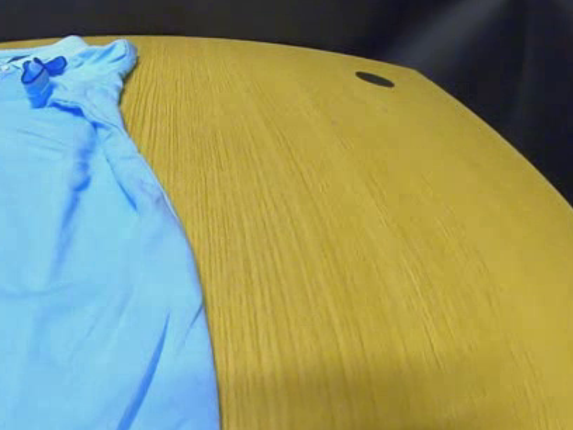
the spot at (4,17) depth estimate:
0.549 m
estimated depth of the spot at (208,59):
0.546 m
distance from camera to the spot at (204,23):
0.648 m
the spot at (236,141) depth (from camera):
0.343 m
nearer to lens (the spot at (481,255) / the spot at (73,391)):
the spot at (73,391)
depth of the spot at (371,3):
0.681 m
